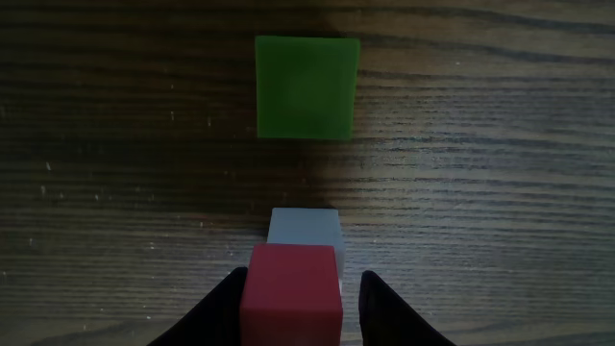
Depth-wise, of point (x=61, y=56) and the red cube near (x=290, y=292), the nearer is the red cube near (x=290, y=292).
From the viewpoint of this photo, the green cube near (x=306, y=87) is 85 mm away.
The estimated distance from the green cube near (x=306, y=87) to the red cube near (x=290, y=292) is 54 mm.
The pale grey cube near (x=305, y=229) lies at roughly 111 mm from the camera.
The estimated depth of point (x=584, y=182) from the camera is 120 mm.
The camera sees point (x=503, y=178) at a depth of 119 mm.
Depth-wise, of point (x=550, y=331) and point (x=558, y=81), the nearer is point (x=558, y=81).
The distance from the pale grey cube near (x=305, y=229) to point (x=451, y=223) is 62 mm.
